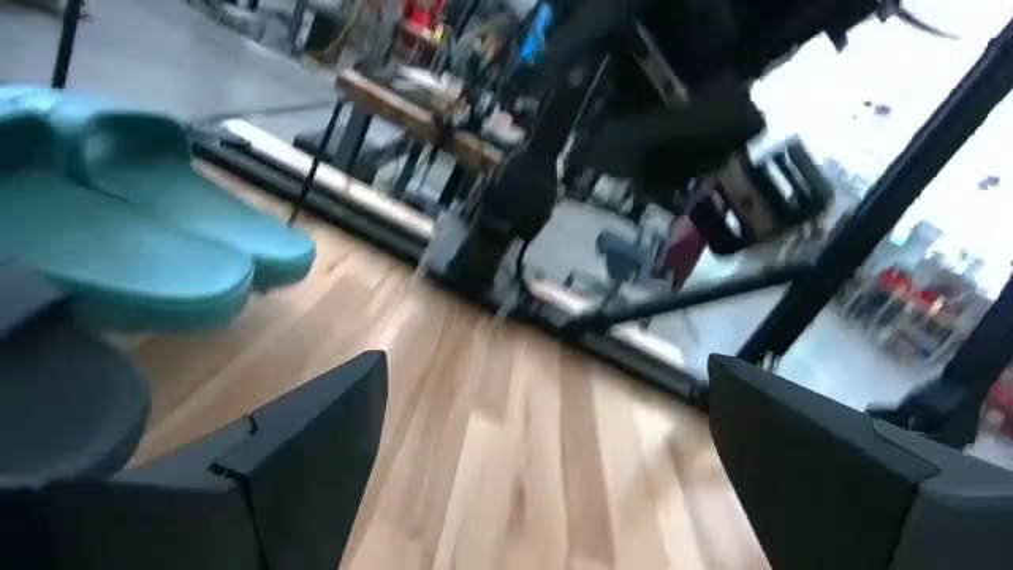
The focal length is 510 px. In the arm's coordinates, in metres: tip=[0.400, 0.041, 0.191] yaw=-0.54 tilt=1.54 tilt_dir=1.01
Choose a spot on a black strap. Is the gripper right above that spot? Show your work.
Black strap: pixel (29, 295)
Where the gripper would land: below the image
Error right in the image ≈ -0.178 m
Error up in the image ≈ 0.101 m
Image right, in the arm's axes = (cos(yaw), sin(yaw)) = (cos(-0.54), sin(-0.54)) = (0.858, -0.514)
Image up, in the arm's axes = (-sin(yaw), cos(yaw)) = (0.514, 0.858)
Move = error right * image right + error up * image up = -0.178 * (0.858, -0.514) + 0.101 * (0.514, 0.858) = (-0.101, 0.178) m
New position = tip + move = (0.400, 0.041) + (-0.101, 0.178) = (0.299, 0.219) m
Distance to move = sqrt((-0.101)^2 + 0.178^2) = 0.205 m
Lined up (within 0.02 m)? 0.205 >= 0.02, so no
